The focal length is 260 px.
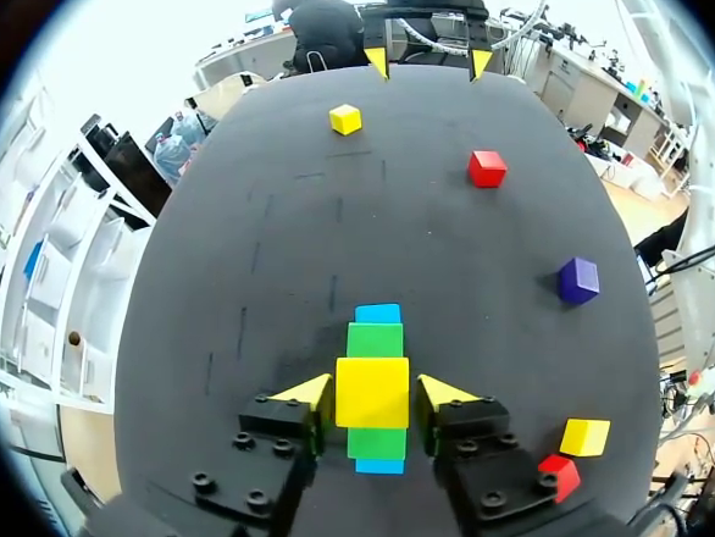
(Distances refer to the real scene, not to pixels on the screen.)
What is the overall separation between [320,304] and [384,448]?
0.428ft

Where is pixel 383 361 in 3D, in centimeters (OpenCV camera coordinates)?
(1.1, 4.1, 10.7)

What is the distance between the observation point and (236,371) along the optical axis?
0.194 m

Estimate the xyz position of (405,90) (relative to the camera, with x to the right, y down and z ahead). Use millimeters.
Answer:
(81, -323, 379)

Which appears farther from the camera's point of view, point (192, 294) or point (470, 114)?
point (470, 114)

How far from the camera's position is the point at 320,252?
23.7 centimetres

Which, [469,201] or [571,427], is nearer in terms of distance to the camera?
[571,427]

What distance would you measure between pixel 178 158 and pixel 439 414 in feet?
6.837

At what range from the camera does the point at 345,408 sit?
0.341ft

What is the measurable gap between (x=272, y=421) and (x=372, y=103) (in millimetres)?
441

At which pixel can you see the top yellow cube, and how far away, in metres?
(371,387), 0.105 metres

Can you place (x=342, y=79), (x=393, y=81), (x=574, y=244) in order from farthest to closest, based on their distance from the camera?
1. (x=342, y=79)
2. (x=393, y=81)
3. (x=574, y=244)

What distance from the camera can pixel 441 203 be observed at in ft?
0.808

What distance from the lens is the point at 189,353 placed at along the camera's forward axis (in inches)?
8.12

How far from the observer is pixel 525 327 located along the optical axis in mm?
178

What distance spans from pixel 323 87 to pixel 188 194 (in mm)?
331

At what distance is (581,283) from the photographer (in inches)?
6.15

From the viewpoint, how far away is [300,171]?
0.970 ft
